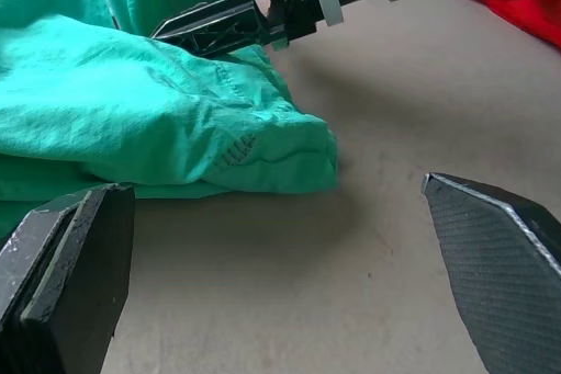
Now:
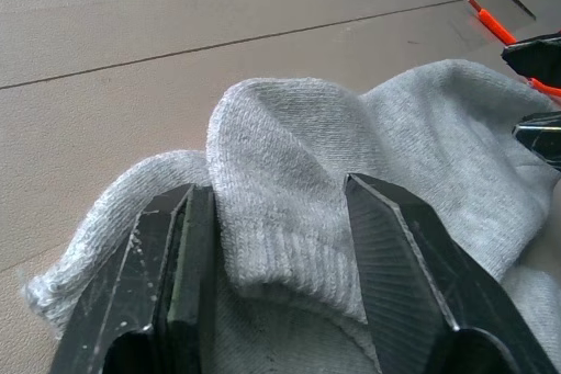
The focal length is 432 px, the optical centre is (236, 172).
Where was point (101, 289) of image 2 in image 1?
on the gripper
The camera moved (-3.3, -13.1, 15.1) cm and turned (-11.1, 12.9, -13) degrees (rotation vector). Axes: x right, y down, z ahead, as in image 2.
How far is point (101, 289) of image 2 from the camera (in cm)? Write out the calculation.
Same point in image 1: it moves with the camera, so can't triangulate
Depth by eye: about 6.3 cm
